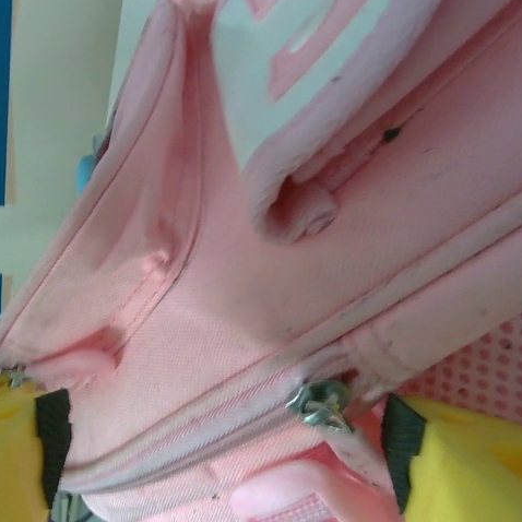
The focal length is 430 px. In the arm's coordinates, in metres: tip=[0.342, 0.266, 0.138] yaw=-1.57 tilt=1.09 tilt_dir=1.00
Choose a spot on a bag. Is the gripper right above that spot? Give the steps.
Bag: at (325, 199)
Where the gripper would land: (230, 412)
Error right in the image ≈ 0.020 m
Error up in the image ≈ 0.046 m
Image right, in the arm's axes = (cos(yaw), sin(yaw)) = (cos(-1.57), sin(-1.57)) = (0.001, -1.000)
Image up, in the arm's axes = (-sin(yaw), cos(yaw)) = (1.000, 0.001)
Move = error right · image right + error up · image up = 0.020 · (0.001, -1.000) + 0.046 · (1.000, 0.001) = (0.046, -0.020) m
New position = tip + move = (0.342, 0.266) + (0.046, -0.020) = (0.388, 0.246) m
Distance to move = √(0.046² + (-0.020)²) = 0.050 m
Lined up (within 0.02 m)? 0.050 ≥ 0.02, so no
